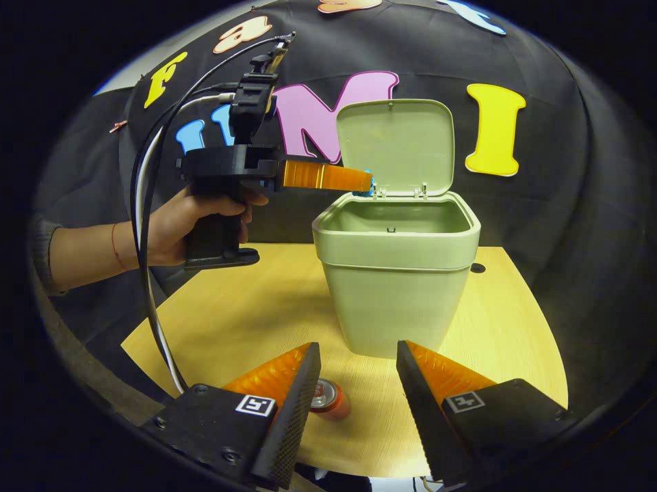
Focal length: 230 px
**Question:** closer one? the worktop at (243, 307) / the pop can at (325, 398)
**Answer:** the pop can

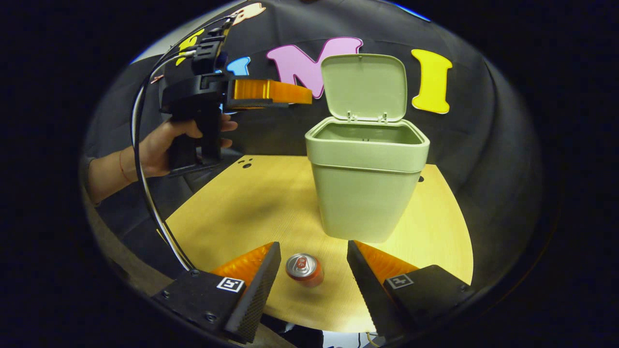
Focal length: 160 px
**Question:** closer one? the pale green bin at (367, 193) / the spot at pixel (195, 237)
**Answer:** the pale green bin at (367, 193)

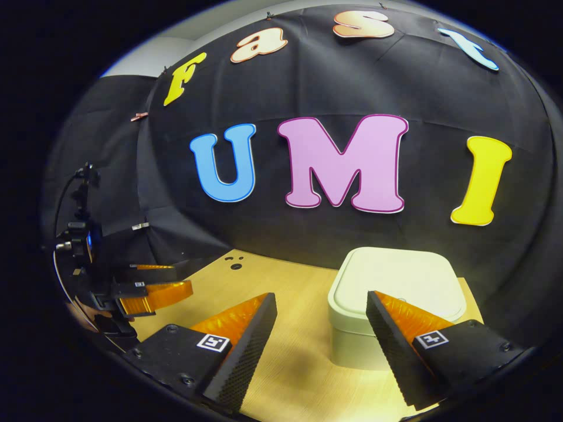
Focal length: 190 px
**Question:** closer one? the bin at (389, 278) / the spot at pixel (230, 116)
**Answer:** the bin at (389, 278)

